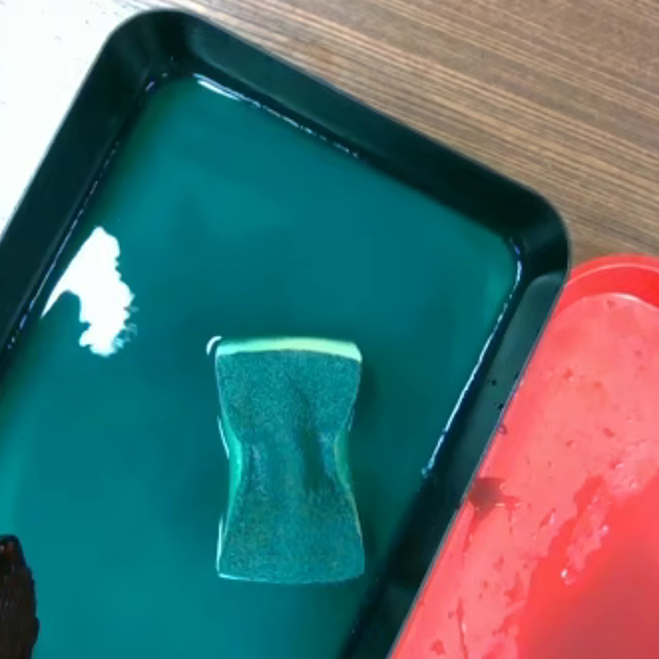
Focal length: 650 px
Q1. Pick whichever of the green sponge at (287, 379) and the dark green tray at (243, 212) is closer to the fingertips.
A1. Go with the green sponge.

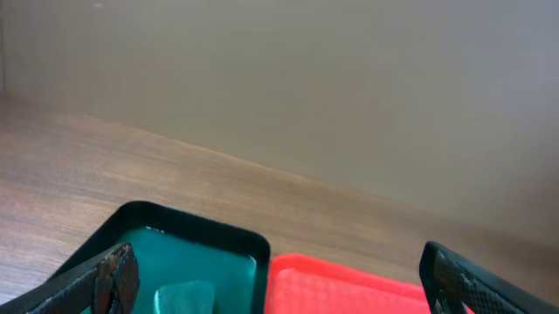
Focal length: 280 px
Q2. Pick whichever of the dark green tray at (190, 248) and the green sponge at (185, 297) is closer to the fingertips.
A2. Go with the green sponge.

